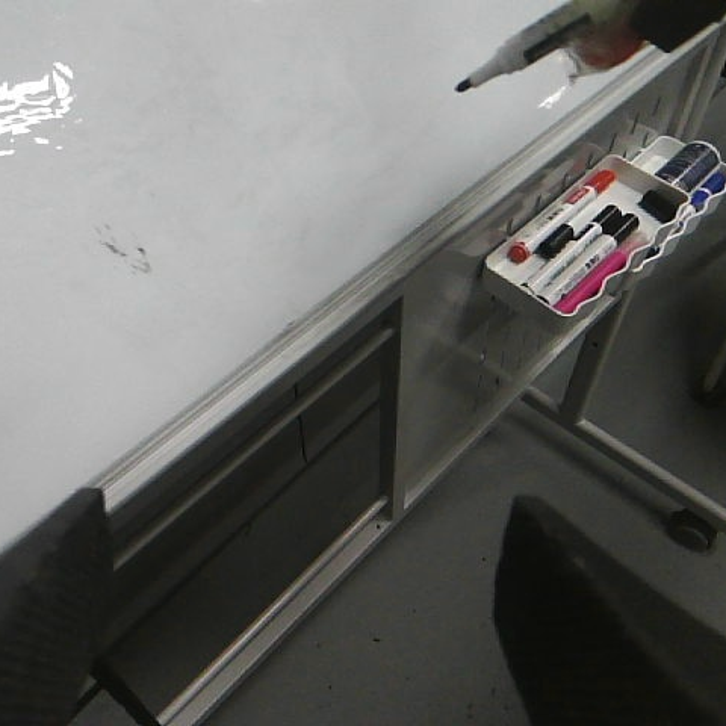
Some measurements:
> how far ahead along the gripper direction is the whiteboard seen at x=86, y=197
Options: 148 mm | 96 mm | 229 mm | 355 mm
229 mm
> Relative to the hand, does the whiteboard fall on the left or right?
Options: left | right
left
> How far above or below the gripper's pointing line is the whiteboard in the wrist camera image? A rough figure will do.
Up by 13 mm.
